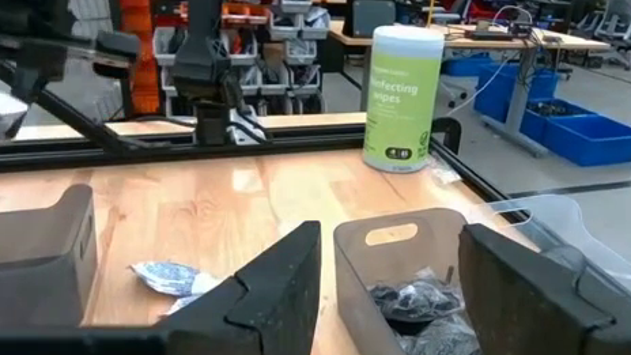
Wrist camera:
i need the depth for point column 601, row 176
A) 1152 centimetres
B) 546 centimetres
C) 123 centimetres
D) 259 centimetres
D
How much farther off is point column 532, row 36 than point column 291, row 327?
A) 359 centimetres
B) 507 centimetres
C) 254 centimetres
C
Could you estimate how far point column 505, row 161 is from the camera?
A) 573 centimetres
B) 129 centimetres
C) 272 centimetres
C
